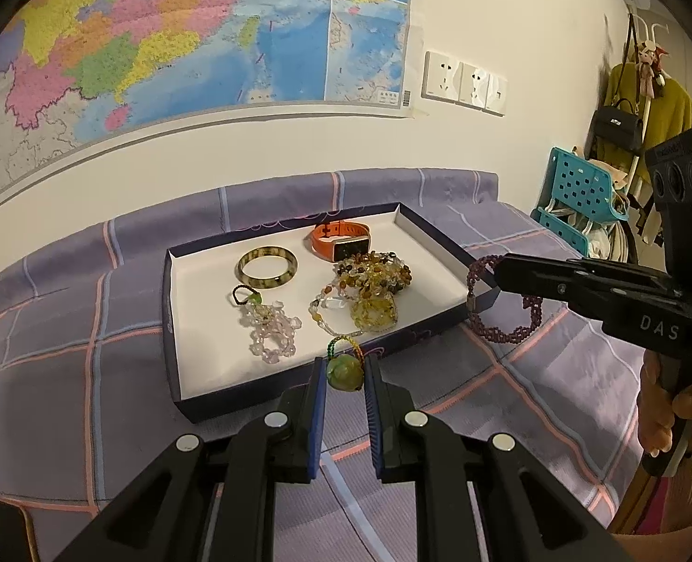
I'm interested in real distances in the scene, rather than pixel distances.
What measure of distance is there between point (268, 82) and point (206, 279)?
26.2 cm

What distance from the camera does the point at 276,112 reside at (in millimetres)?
329

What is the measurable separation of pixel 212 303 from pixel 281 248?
9.8 centimetres

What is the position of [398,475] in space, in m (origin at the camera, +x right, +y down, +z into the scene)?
(0.014, 0.052, 0.064)

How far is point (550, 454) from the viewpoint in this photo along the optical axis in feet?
0.487

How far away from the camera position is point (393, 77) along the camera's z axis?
0.365m

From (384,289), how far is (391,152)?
0.298 meters

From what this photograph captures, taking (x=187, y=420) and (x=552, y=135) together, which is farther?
(x=552, y=135)

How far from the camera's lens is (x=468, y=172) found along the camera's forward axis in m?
0.542

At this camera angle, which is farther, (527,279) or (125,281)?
(125,281)

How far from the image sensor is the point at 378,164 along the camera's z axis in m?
0.454

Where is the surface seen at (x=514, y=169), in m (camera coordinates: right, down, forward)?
(0.448, -0.302, 0.630)

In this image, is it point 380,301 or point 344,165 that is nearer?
point 380,301

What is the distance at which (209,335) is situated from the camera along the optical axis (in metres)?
0.219

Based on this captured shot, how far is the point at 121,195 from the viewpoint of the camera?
11.19 inches

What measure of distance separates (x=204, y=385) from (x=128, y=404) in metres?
0.068

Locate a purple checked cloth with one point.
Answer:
[52, 355]

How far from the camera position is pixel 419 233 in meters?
0.357
